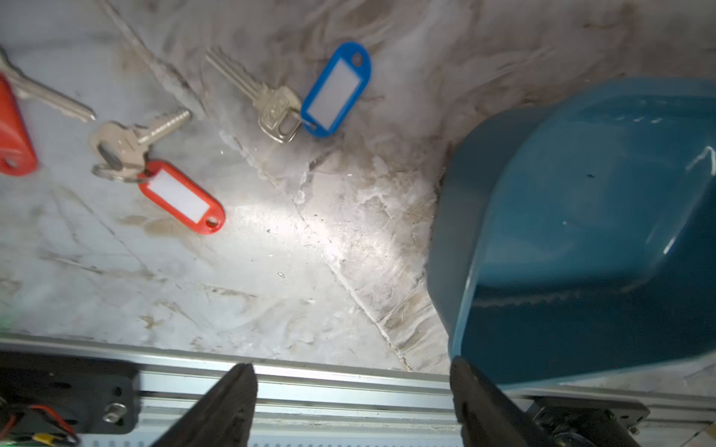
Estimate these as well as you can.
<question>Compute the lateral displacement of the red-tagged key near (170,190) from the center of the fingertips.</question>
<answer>Left: 105mm</answer>
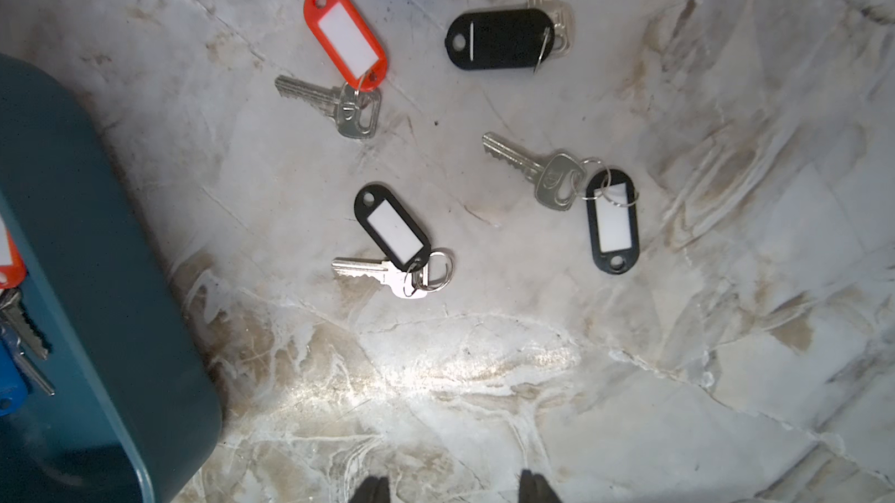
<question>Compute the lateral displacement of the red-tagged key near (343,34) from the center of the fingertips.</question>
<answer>Left: 54mm</answer>
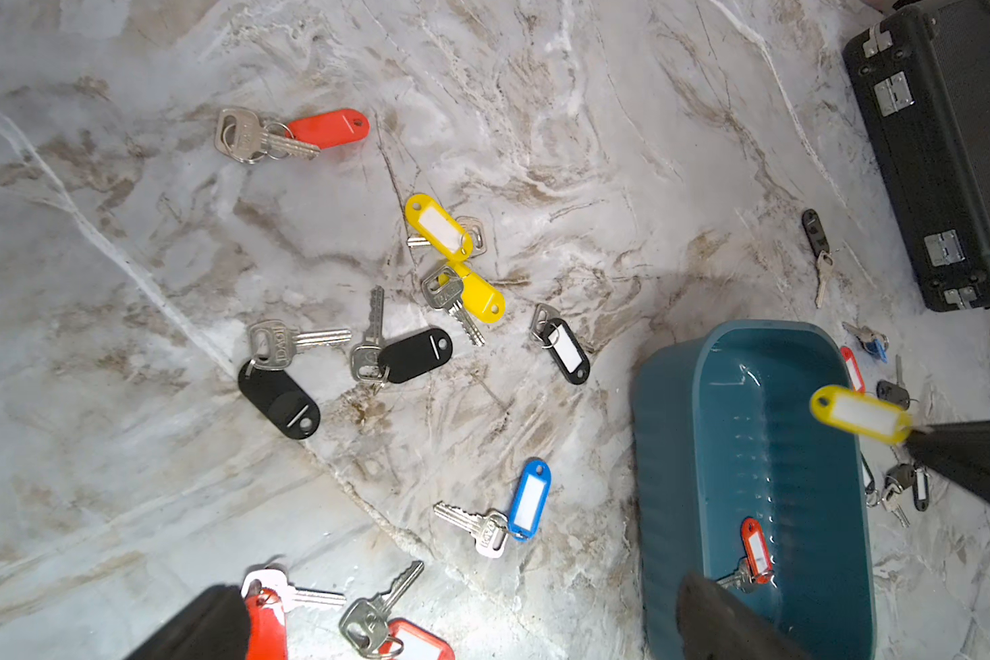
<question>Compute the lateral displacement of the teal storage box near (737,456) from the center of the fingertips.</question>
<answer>Right: 221mm</answer>
